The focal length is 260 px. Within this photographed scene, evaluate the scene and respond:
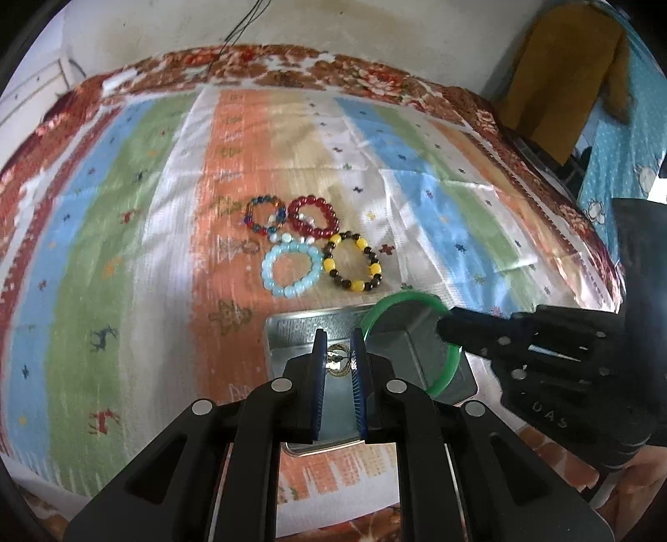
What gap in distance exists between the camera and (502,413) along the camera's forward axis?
0.208 m

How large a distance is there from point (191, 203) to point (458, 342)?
322mm

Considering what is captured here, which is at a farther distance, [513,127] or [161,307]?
[513,127]

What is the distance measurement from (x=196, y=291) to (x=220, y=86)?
0.639 meters

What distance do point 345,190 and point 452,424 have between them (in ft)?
1.141

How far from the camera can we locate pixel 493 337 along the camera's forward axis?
11.8cm

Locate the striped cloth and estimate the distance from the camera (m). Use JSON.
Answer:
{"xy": [125, 234], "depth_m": 0.226}

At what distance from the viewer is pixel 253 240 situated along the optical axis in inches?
10.77

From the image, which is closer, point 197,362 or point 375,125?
point 197,362

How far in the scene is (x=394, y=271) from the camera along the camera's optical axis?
0.982 ft

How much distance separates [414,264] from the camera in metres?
0.312

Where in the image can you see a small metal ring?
(249,247)

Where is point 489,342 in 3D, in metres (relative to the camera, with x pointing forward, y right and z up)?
(0.119, 0.082, -0.036)

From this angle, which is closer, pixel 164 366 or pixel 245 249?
pixel 164 366

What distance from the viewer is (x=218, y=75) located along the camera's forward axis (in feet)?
1.793

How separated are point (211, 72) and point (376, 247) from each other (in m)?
0.792

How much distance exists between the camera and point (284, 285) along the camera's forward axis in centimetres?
25.4

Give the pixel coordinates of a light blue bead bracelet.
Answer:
(267, 267)

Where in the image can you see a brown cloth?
[559, 84]

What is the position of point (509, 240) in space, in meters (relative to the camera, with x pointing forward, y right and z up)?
(0.425, 0.342, 0.070)

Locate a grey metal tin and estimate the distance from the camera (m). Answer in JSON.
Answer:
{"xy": [432, 359], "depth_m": 0.207}

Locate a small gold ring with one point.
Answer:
(339, 359)

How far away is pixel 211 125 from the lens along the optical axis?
393 millimetres
